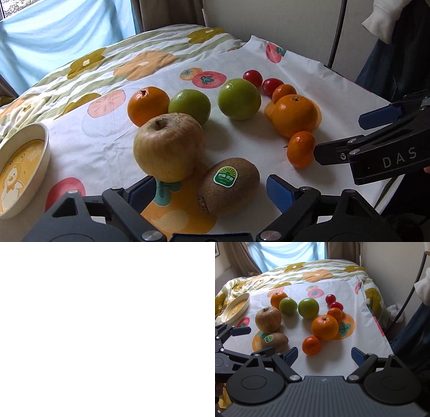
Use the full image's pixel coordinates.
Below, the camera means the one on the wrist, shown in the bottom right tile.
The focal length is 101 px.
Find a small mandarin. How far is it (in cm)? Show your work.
Location: (311, 345)
Edges: (302, 350), (320, 341)
Span in the image = √((320 − 302)² + (350 − 341)²) = 20 px
Actual span ≈ 3.8 cm
Depth = focal length × actual span / span in the image = 101 × 3.8 / 20 = 19.2 cm
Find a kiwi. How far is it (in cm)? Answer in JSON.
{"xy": [274, 340], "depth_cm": 18.7}
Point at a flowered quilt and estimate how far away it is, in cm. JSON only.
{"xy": [309, 273], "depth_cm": 87.7}
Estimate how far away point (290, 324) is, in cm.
25.7
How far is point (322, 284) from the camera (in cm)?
37.5
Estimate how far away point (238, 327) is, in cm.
15.9
